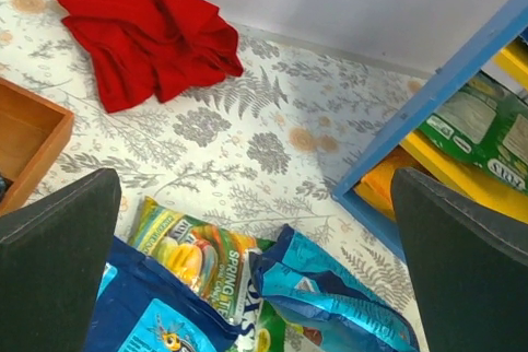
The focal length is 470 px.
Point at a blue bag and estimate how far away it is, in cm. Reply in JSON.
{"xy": [308, 288], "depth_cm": 39.8}
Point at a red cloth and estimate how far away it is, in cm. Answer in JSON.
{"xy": [154, 34], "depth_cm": 56.3}
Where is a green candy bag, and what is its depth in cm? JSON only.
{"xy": [485, 127], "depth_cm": 51.3}
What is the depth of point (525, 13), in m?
0.370
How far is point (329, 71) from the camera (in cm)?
74.1
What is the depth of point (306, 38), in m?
0.778
